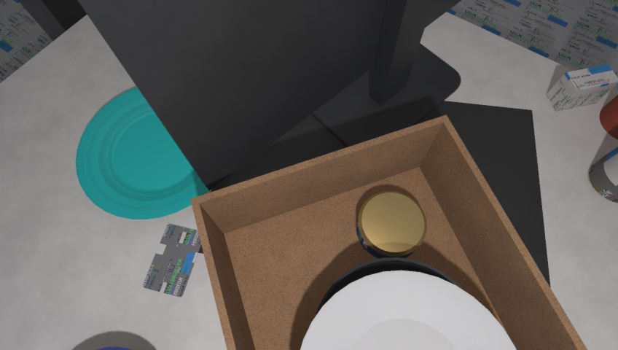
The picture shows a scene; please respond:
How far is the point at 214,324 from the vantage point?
0.470 m

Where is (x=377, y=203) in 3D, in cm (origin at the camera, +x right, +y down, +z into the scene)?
(8.7, 3.6, 48.9)

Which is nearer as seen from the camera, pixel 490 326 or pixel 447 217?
pixel 490 326

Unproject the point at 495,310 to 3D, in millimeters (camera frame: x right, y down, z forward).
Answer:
(224, 162, 466)

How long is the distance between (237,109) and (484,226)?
0.963 ft

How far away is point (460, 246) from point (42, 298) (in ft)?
1.752

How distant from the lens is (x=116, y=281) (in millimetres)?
494

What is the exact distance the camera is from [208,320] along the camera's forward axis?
1.549 ft

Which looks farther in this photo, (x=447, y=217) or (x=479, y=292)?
(x=447, y=217)

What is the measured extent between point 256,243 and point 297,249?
5.4cm

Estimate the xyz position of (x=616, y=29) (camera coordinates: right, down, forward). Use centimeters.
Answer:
(122.1, -57.6, 153.9)

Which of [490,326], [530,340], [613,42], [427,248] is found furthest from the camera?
[613,42]

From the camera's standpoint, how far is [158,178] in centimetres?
54.8

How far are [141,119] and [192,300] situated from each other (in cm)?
28.6

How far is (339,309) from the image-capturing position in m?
0.391

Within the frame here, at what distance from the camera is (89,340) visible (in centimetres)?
46.6

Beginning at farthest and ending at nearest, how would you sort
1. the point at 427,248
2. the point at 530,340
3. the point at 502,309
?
the point at 427,248 → the point at 502,309 → the point at 530,340

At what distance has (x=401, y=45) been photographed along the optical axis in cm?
47.7

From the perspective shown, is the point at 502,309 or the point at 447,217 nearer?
the point at 502,309

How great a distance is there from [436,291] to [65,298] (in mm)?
445

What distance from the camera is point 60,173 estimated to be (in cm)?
55.9

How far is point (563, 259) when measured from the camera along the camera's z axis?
0.492 m

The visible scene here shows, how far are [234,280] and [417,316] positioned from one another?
215 millimetres
